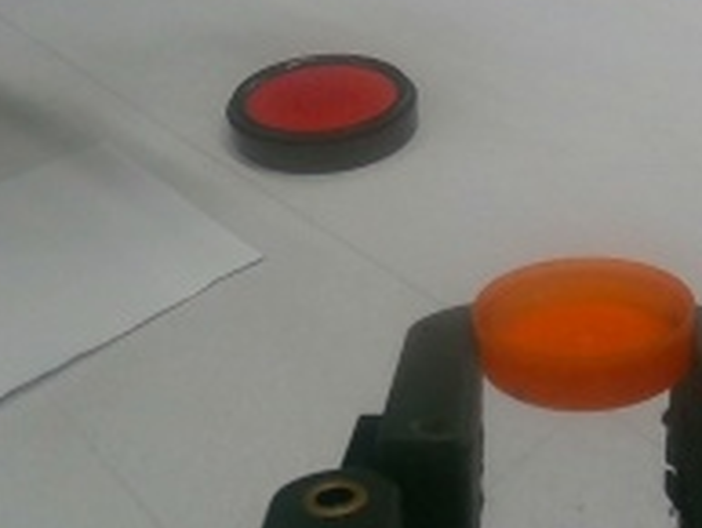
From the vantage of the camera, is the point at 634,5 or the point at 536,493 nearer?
the point at 536,493

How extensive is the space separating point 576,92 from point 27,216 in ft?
0.665

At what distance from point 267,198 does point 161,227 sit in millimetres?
34

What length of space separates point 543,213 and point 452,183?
3.5 cm

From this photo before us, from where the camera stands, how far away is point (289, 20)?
1.308ft

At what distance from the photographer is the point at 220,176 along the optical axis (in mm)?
292

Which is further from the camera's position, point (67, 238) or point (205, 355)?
point (67, 238)

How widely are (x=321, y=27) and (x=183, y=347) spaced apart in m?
0.213

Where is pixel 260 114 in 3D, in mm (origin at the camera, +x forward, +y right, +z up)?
(299, -30, 53)

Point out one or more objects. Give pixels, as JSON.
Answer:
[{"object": "shallow orange cap", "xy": [583, 329]}]

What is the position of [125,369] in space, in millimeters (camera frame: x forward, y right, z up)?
(220, -57, -28)

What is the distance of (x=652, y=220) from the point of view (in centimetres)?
24.0

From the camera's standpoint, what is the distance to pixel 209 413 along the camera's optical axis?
8.00 inches

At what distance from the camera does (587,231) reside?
0.240 meters

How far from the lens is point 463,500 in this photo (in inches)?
2.81

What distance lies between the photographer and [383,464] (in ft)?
0.240

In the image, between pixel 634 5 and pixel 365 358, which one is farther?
pixel 634 5

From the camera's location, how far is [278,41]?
380 mm
